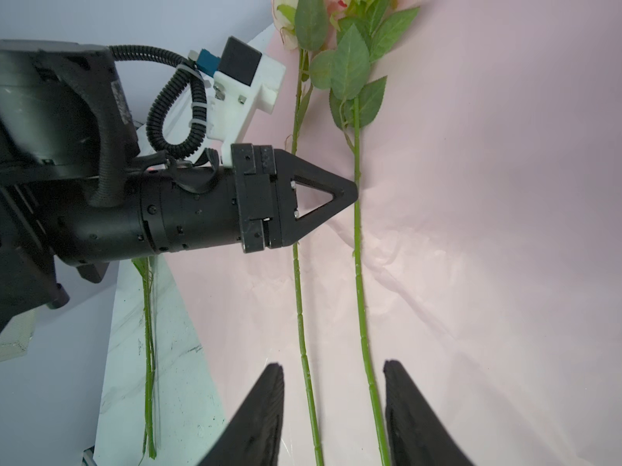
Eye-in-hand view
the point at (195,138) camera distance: 17.1 cm
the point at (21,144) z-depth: 12.6 cm
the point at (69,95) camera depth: 12.3 cm
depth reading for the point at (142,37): 45.0 cm
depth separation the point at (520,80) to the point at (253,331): 14.6 cm
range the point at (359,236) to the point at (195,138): 14.8 cm
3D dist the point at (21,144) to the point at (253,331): 25.0 cm
